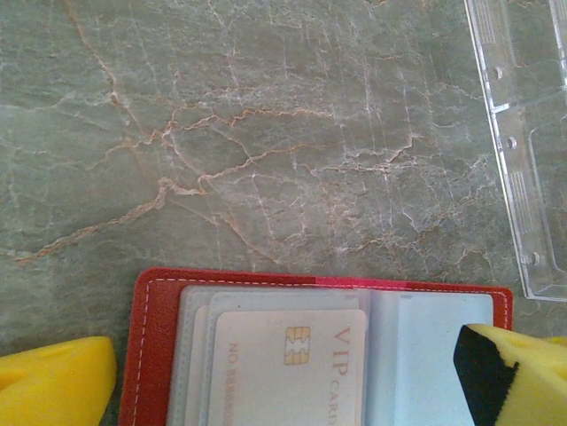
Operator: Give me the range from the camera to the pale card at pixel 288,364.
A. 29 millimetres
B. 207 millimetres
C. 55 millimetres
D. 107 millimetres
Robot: D
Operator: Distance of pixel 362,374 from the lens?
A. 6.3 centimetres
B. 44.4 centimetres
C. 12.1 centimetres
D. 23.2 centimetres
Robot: C
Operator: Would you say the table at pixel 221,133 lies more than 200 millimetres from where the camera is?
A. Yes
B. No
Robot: B
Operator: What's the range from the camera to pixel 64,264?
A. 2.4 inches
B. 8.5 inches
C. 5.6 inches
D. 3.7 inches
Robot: D
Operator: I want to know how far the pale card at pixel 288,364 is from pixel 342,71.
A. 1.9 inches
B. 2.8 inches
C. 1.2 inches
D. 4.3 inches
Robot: D
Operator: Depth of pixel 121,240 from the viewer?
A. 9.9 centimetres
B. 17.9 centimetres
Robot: A
